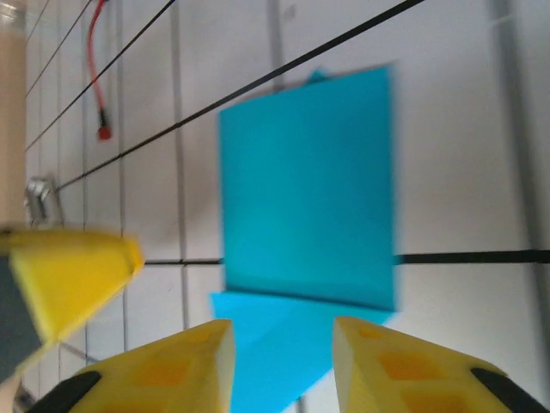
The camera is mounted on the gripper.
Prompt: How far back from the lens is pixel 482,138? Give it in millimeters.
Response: 115 millimeters.

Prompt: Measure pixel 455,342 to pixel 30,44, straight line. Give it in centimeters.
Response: I'd say 77.1 centimeters.

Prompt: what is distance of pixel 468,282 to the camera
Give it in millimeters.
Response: 116 millimeters, roughly.

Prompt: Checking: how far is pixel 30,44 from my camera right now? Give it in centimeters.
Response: Roughly 59.8 centimeters.

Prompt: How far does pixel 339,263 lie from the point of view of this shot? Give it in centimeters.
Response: That's 15.0 centimeters.

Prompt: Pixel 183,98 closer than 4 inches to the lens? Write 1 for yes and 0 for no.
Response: 0

